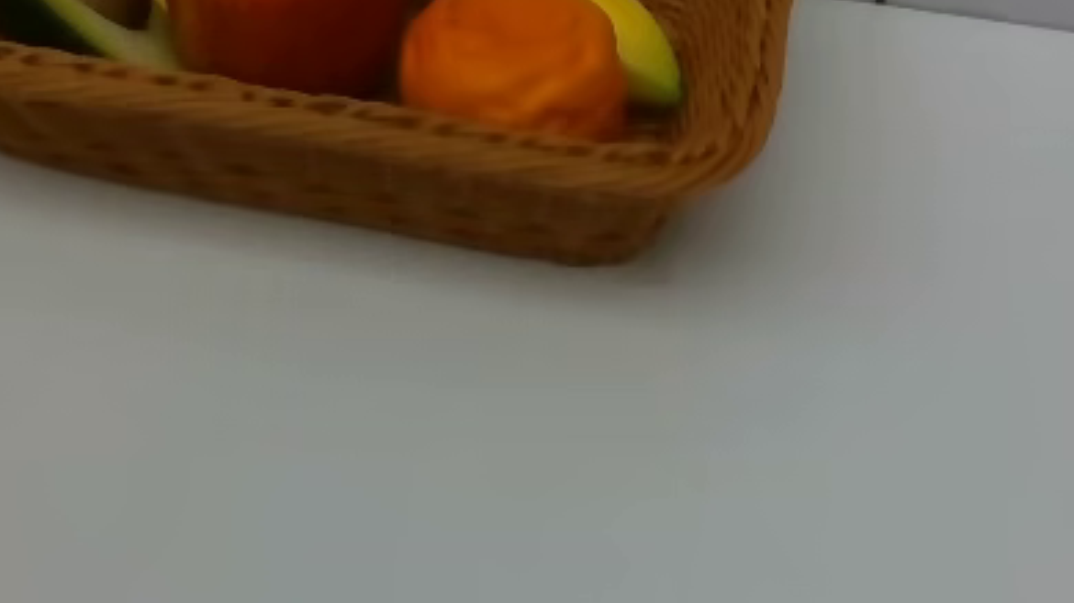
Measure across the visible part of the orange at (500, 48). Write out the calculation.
Physical span: about 6.9 cm
Opposite edges: (408, 35), (620, 67)
Span in the image = sqrt((620 - 408)^2 + (67 - 35)^2) = 214 px
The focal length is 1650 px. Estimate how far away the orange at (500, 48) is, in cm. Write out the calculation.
Distance = focal length * physical span / span in the image = 1650 * 6.9 / 214 = 53.2 cm
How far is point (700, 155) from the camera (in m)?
0.500
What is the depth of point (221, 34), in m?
0.538
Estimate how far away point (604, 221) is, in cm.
53.2
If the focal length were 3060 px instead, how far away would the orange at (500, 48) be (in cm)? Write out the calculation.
Distance = focal length * physical span / span in the image = 3060 * 6.9 / 214 = 98.7 cm
